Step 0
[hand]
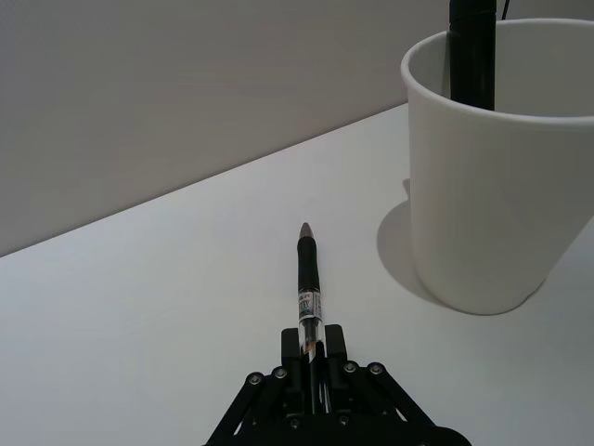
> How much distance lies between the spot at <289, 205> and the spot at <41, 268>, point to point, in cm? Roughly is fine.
17
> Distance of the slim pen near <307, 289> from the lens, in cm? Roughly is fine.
19
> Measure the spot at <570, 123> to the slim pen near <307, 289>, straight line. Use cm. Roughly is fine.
13
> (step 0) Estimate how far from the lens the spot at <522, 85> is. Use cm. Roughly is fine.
16
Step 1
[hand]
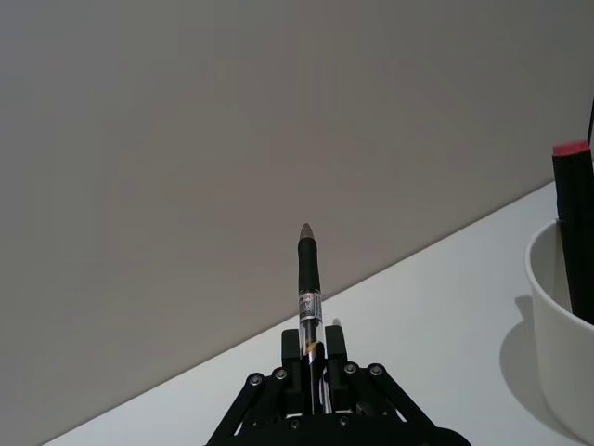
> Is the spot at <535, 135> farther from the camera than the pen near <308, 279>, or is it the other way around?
spot at <535, 135>
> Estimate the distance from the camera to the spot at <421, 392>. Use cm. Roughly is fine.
26
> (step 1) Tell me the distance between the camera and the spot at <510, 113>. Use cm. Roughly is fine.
33
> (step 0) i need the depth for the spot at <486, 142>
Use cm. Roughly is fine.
11
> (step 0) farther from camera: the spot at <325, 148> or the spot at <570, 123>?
spot at <325, 148>
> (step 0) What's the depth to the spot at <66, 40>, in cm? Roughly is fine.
21
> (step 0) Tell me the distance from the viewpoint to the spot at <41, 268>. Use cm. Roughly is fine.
24
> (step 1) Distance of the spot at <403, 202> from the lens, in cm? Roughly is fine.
34
